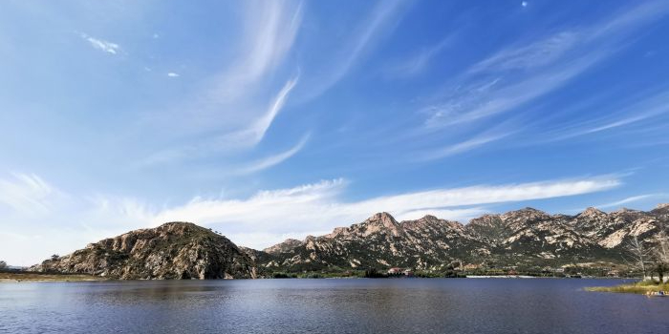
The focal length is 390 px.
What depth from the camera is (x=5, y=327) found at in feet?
258

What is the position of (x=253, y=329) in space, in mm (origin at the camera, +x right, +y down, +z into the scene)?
(-16627, 33548, 79812)

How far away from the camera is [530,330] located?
73.9 m

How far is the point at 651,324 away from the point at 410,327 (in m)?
46.6

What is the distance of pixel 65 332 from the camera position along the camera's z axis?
7406 cm

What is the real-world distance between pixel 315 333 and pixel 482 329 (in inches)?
1270

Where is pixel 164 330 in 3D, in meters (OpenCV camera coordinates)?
(-33.48, 32.34, 76.50)

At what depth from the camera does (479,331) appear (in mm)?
73062

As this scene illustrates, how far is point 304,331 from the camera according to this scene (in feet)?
250

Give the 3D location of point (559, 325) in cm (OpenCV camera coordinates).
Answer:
(4612, 3261, 7944)

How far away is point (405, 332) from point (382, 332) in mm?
4356

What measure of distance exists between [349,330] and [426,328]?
611 inches

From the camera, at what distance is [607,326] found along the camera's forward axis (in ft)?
251

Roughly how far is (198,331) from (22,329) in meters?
34.5

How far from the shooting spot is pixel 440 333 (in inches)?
2820

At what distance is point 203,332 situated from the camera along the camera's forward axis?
2975 inches

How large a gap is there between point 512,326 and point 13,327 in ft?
333

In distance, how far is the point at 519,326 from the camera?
258 ft
